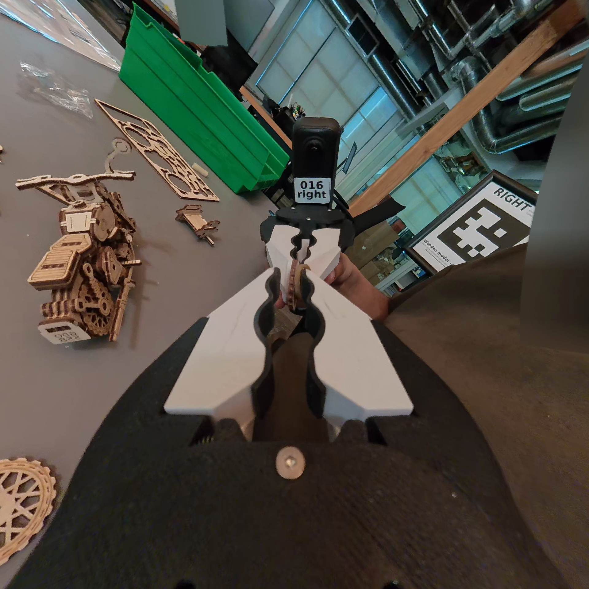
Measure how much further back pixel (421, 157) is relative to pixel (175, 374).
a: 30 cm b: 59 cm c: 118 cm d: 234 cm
d
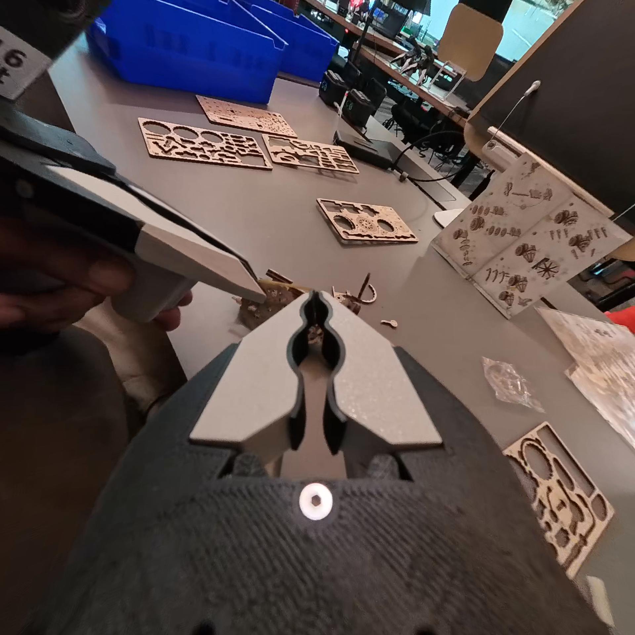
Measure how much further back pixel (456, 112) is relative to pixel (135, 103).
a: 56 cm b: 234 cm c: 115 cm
c
